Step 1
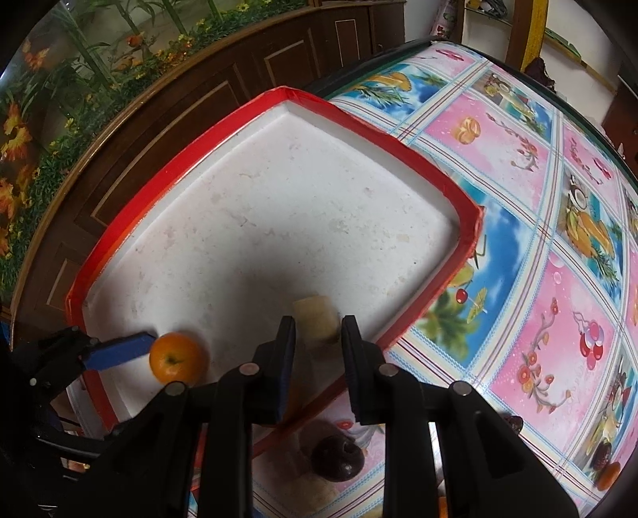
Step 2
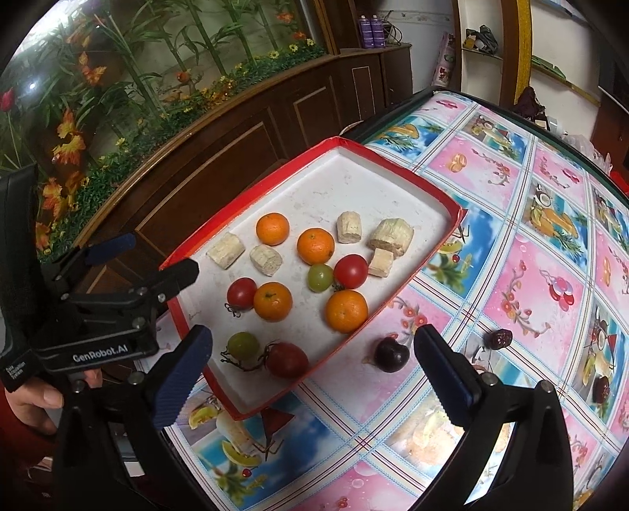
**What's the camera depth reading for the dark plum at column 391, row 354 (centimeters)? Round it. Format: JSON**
{"answer_cm": 17}

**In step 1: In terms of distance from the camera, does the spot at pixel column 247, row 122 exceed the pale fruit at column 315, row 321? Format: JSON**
{"answer": true}

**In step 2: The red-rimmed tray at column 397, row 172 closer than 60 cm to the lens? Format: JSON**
{"answer": true}

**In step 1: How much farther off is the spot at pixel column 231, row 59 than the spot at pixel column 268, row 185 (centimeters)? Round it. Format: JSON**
{"answer_cm": 42}

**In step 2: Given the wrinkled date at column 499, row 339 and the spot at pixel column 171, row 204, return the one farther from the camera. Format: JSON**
{"answer": "spot at pixel column 171, row 204"}

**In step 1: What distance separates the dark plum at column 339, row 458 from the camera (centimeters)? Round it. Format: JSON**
{"answer_cm": 9}

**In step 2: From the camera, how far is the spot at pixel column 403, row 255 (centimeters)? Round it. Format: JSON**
{"answer_cm": 23}

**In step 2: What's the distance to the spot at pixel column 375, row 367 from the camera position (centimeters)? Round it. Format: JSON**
{"answer_cm": 18}

